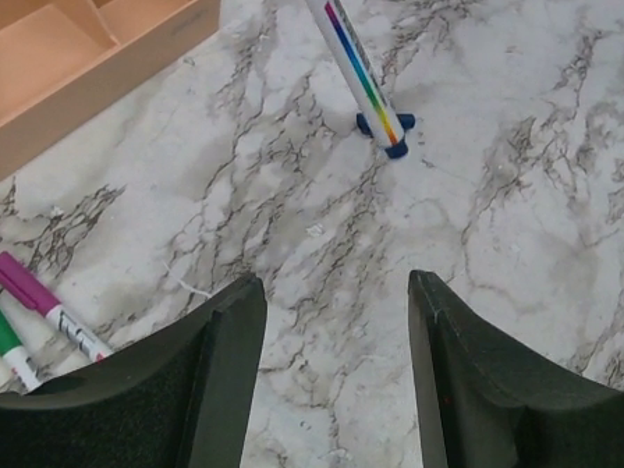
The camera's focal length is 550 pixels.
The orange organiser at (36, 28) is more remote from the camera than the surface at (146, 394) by 25.7 cm.
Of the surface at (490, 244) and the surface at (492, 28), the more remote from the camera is the surface at (492, 28).
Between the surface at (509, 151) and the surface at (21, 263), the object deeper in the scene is the surface at (509, 151).
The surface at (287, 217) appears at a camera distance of 34.4 cm.
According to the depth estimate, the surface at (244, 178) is 34.8 cm from the camera.
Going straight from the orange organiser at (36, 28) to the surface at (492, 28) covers 33.9 cm.
